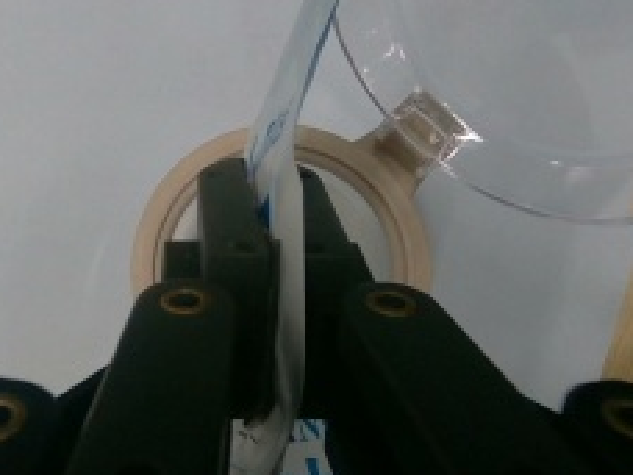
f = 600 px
<question>Work out how much farther the spot at (x=539, y=279) lies from the camera than the spot at (x=617, y=415) does. A rough figure will do.</question>
<answer>Roughly 20 centimetres</answer>
<question>Work out how much farther the spot at (x=498, y=206) lies from the camera than the spot at (x=270, y=331) does. A rough figure will do.</question>
<answer>Roughly 18 centimetres</answer>
<question>Work out how much farther the spot at (x=62, y=81) lies from the camera than the spot at (x=412, y=320) does. A rough figure will do.</question>
<answer>Roughly 17 centimetres</answer>
<question>The spot at (x=498, y=206) is how far from the spot at (x=617, y=415)? A rough figure will do.</question>
<answer>Roughly 21 centimetres</answer>
